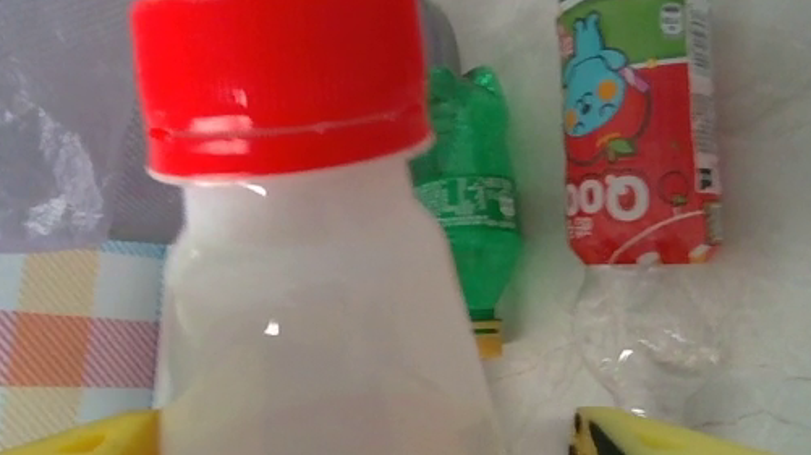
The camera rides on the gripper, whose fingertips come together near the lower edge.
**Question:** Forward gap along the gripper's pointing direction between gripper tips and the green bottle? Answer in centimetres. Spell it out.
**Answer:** twenty-four centimetres

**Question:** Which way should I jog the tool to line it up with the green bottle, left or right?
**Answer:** right

